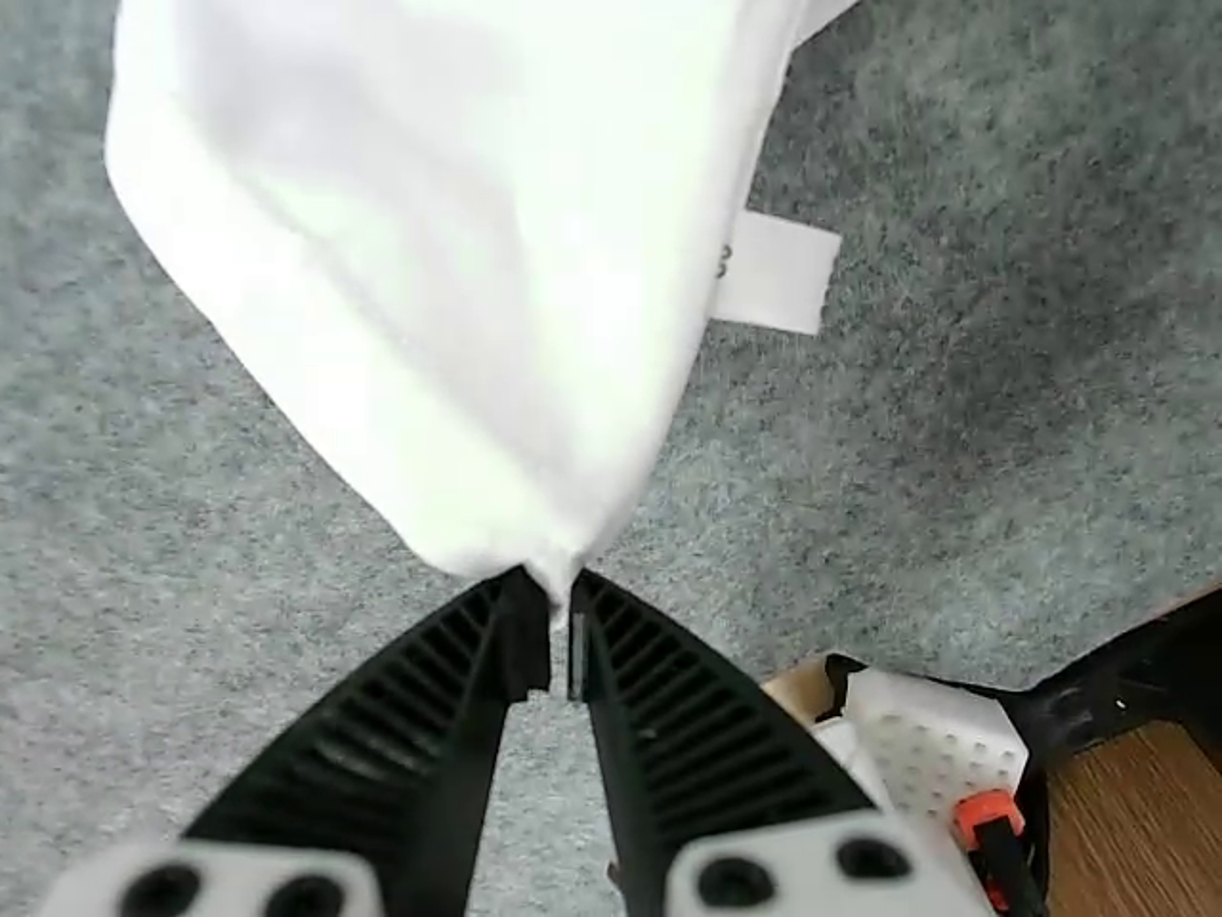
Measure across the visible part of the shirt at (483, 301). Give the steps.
Physical size ≈ 12.4 cm
Edge pixels: (193, 301), (821, 301)
Size in the image = 821 - 193 = 628 px
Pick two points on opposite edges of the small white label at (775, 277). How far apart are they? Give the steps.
Physical size ≈ 2.1 cm
Edge pixels: (764, 325), (790, 221)
Size in the image = √((790 - 764)² + (325 - 221)²) = 107 px
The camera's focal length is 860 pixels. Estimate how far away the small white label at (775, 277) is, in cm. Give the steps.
Distance = focal length × physical size / size in the image = 860 × 2.1 / 107 = 16.9 cm
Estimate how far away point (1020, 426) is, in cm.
20.6
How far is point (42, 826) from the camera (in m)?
0.259
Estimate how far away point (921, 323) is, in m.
0.188
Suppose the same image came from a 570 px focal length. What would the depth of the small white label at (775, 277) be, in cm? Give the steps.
Distance = focal length × physical size / size in the image = 570 × 2.1 / 107 = 11.2 cm
